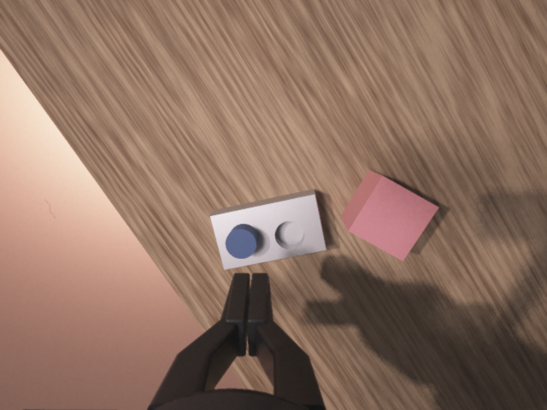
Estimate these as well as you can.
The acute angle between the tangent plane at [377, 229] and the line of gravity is 90°.
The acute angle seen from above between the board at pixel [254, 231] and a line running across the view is 13°.
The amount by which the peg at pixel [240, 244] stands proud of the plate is 1.3 cm.
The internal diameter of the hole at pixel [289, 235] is 1.8 cm.
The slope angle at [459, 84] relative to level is 0°.
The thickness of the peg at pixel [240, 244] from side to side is 1.8 cm.
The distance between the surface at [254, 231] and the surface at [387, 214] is 7.8 cm.
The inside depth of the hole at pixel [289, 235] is 1.0 cm.
